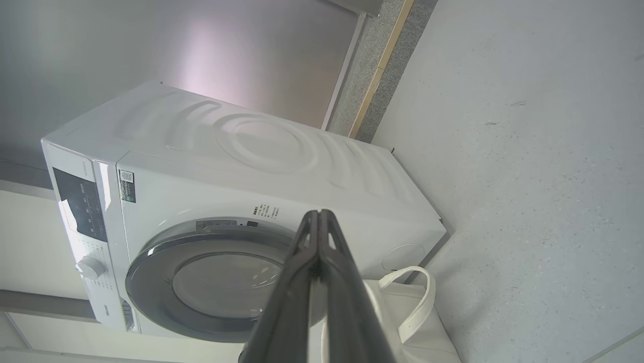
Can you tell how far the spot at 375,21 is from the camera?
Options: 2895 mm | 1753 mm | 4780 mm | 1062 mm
1062 mm
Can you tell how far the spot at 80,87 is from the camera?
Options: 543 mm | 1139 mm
1139 mm
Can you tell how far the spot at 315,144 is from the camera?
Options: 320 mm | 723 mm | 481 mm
723 mm
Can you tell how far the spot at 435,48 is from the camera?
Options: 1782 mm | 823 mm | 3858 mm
823 mm
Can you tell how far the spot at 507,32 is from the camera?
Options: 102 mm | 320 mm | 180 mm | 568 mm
568 mm
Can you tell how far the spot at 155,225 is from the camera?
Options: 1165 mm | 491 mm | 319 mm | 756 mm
491 mm
